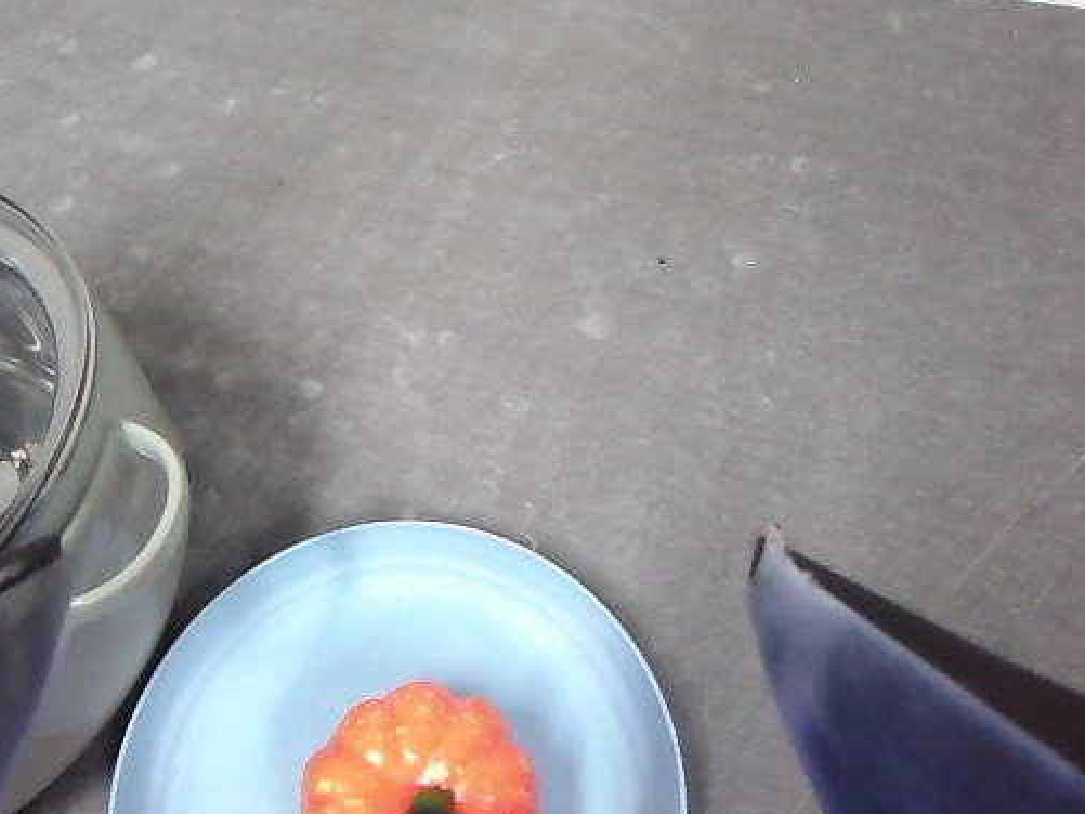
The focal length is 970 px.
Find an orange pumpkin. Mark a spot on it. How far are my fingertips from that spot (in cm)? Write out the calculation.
Where the fingertips would meet: pixel (412, 562), depth ≈ 13.4 cm
Orange pumpkin: pixel (419, 743), depth ≈ 31.4 cm
Ahead = object depth - fingertip depth = 31.4 - 13.4 = 18.0 cm
Right of the fingertips ≈ 0.2 cm
Down from the fingertips ≈ 9.3 cm
Distance = √(ahead² + right² + down²) = √(18.0² + 0.2² + 9.3²) = 20.3 cm
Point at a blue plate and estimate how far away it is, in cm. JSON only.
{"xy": [364, 609], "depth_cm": 40.0}
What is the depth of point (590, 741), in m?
0.36
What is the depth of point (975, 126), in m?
0.55
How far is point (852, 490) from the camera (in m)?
0.42
